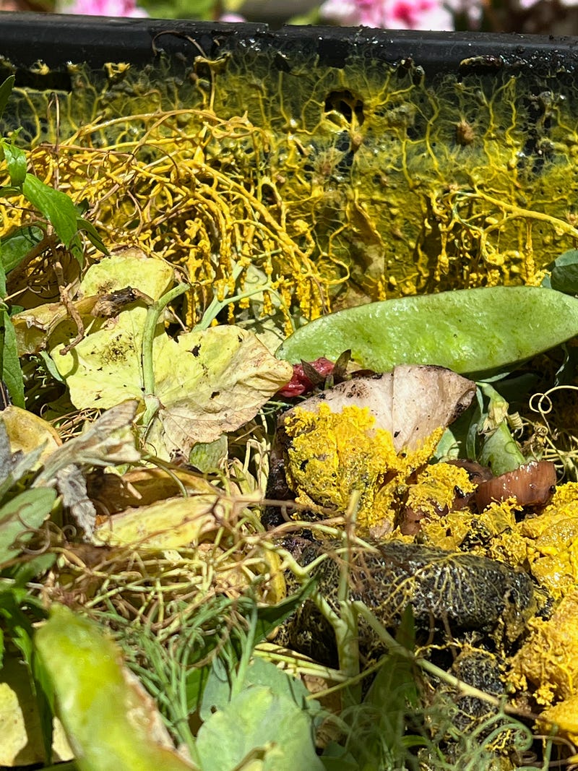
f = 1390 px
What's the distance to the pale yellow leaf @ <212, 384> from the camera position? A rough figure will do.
0.37 metres
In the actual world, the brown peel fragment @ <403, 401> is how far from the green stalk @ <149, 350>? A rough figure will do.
0.07 metres
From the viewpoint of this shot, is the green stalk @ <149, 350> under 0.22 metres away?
no
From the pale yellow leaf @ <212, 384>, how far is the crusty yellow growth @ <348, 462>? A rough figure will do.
0.04 metres
